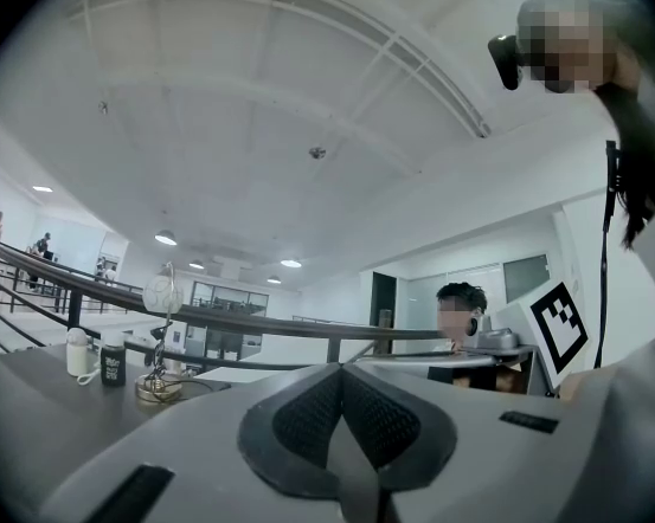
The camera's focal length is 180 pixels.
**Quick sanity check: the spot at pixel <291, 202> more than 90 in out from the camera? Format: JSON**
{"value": true}

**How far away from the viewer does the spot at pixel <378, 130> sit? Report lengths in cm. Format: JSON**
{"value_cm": 228.4}

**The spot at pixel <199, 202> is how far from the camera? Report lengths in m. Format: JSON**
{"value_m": 3.762}

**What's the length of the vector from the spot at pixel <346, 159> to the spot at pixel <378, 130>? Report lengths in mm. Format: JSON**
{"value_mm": 742}

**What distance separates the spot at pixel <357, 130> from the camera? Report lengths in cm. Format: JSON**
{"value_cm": 229.6}

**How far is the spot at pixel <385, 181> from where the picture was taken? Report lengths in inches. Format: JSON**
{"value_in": 126.1}

